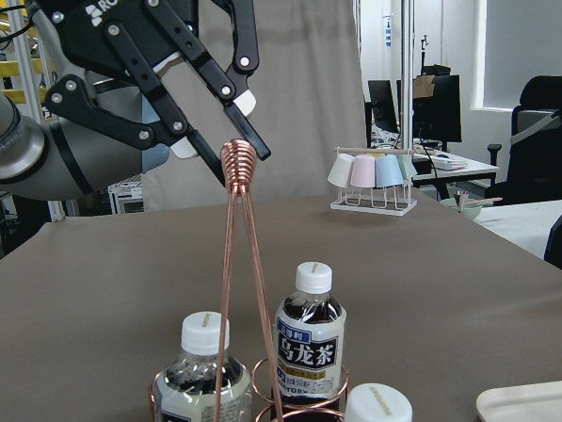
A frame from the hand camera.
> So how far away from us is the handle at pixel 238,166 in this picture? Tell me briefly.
Approximately 0.7 feet.
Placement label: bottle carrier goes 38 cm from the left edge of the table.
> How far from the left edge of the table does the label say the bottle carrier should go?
The label says it should go 38 cm from the left edge of the table.
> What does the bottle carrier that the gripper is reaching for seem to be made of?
It seems to be made of copper-coloured metal wire.
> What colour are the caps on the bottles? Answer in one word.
White
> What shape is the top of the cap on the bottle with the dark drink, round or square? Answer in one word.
Round
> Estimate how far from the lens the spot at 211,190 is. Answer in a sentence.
It's roughly 6.7 feet from the lens.
